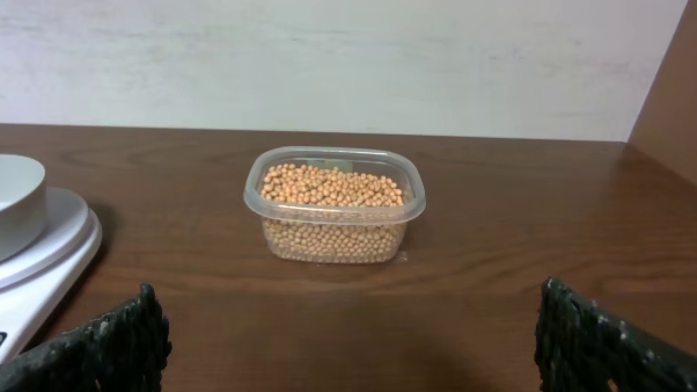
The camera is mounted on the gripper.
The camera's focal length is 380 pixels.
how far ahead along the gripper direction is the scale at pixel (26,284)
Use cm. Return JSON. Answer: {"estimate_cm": 15.0}
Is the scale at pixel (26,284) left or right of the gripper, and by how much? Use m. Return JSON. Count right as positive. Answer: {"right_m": -0.238}
